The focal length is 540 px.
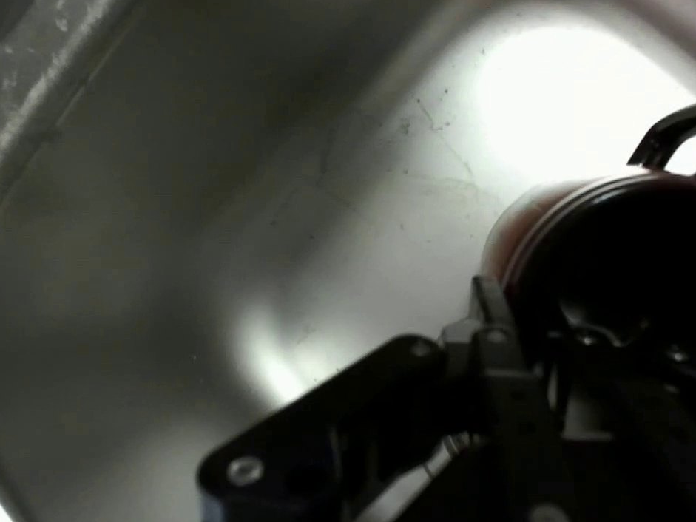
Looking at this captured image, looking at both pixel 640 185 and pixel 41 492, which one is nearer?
pixel 640 185

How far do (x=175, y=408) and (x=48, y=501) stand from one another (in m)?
0.071

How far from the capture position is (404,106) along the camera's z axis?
29.0 cm

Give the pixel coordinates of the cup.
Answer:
[671,271]

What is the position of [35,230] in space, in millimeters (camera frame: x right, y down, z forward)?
(-112, -11, 208)

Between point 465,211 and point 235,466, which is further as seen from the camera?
point 465,211

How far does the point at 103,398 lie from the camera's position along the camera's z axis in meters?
0.232

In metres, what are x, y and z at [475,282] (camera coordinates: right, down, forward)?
(0.039, 0.007, 0.162)

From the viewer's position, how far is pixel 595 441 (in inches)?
3.60

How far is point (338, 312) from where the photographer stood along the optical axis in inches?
11.94

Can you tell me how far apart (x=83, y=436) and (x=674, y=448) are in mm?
208

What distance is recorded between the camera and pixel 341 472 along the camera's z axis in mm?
93

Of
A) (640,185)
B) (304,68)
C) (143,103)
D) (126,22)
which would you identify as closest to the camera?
(640,185)

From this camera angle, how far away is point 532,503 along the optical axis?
0.069 meters

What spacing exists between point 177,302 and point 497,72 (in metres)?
0.202

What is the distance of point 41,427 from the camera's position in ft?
0.673

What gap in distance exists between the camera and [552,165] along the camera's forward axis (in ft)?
0.885

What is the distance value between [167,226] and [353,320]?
0.349 feet
